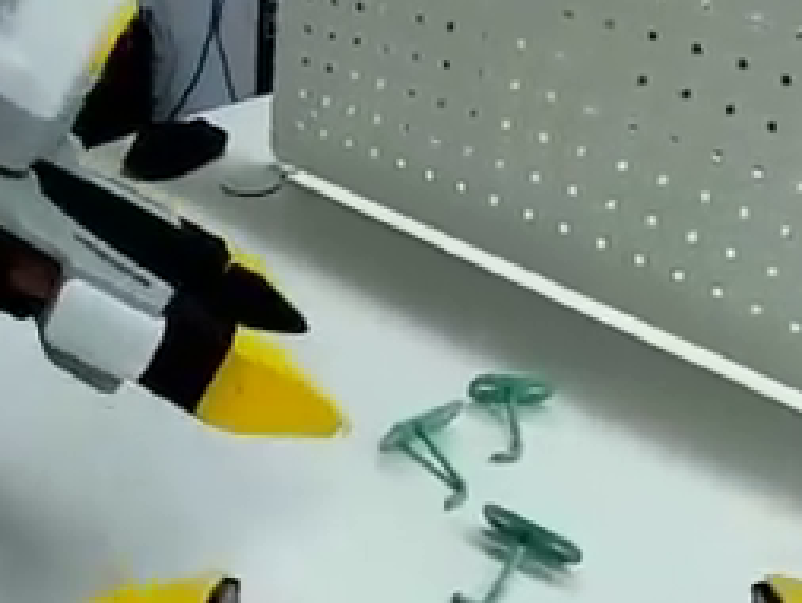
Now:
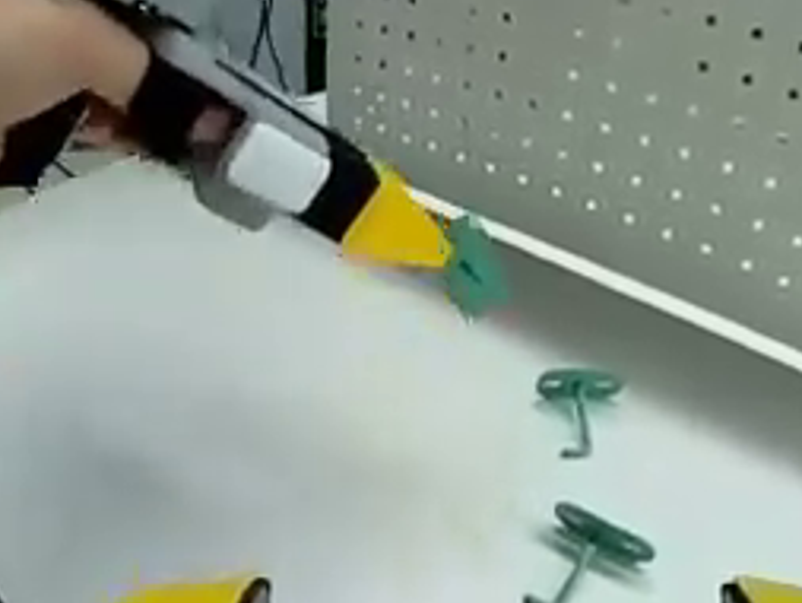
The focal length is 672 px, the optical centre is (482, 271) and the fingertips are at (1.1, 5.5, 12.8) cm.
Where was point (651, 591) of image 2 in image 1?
[579, 593]
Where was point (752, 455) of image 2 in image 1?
[676, 460]
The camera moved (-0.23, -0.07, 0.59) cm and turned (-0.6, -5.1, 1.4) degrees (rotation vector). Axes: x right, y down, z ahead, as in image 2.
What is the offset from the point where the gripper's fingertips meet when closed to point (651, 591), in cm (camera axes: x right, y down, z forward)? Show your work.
Match in image 1: (579, 593)
Lens distortion: too large to triangulate
Depth by eye ≈ 23.7 cm
Right of the camera ≈ 6.7 cm
Down from the camera ≈ 12.6 cm
Offset = (right, down, depth) - fingertips = (6.7, 12.6, 23.7) - (1.1, 5.5, 12.8) = (5.6, 7.1, 10.9) cm
Between the fingers? no
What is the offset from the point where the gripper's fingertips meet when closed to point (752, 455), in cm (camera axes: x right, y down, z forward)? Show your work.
Match in image 1: (676, 460)
Lens distortion: too large to triangulate
Depth by eye ≈ 30.5 cm
Right of the camera ≈ 13.4 cm
Down from the camera ≈ 9.1 cm
Offset = (right, down, depth) - fingertips = (13.4, 9.1, 30.5) - (1.1, 5.5, 12.8) = (12.3, 3.6, 17.7) cm
Between the fingers? no
